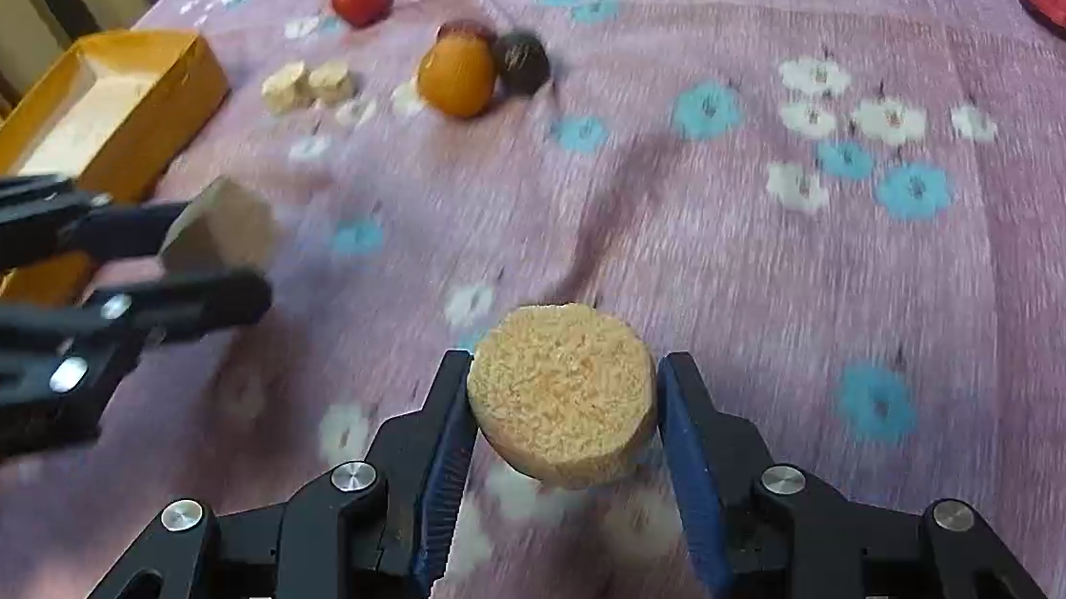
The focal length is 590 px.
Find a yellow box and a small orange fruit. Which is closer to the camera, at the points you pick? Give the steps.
Yellow box: pixel (171, 89), depth ≈ 26.2 cm
Small orange fruit: pixel (457, 71), depth ≈ 20.9 cm
Comparison: 20.9 < 26.2
Closer to the camera: small orange fruit
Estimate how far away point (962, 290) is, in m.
0.139
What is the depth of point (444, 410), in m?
0.096
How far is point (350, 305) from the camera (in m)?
0.183
